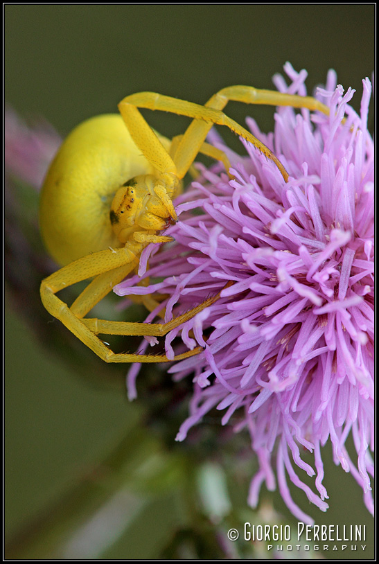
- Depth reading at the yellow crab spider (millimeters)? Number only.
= 34
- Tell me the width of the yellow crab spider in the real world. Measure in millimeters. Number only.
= 14
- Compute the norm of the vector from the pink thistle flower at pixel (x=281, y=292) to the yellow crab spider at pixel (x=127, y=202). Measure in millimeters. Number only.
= 9
